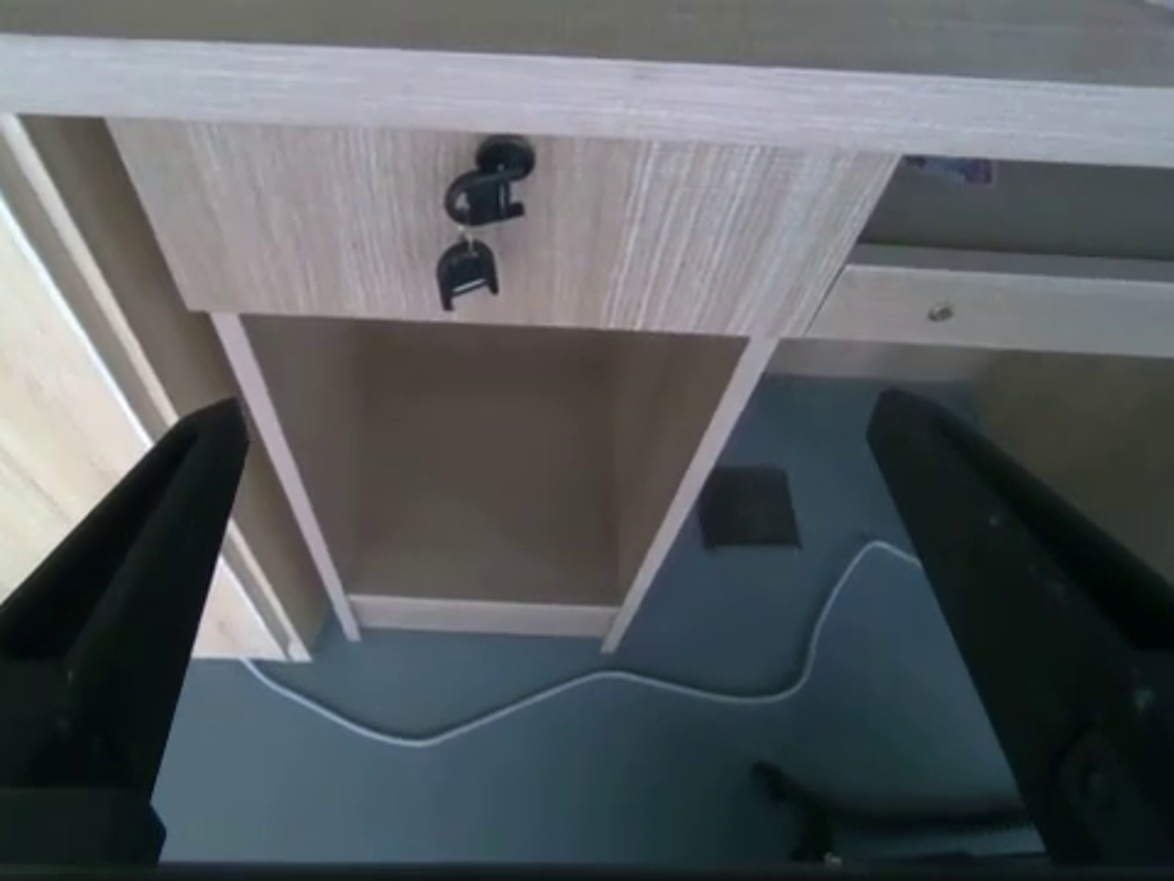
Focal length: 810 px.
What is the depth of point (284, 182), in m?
0.300
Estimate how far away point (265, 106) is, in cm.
25.3
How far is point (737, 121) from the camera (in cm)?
25.2
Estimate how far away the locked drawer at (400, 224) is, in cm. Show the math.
Physical span: about 27.5 cm
Endpoints: (151, 214), (850, 244)
Span in pixels = sqrt((850 - 151)^2 + (244 - 214)^2) = 700 px
Distance = focal length * physical span / span in pixels = 810 * 27.5 / 700 = 31.8 cm
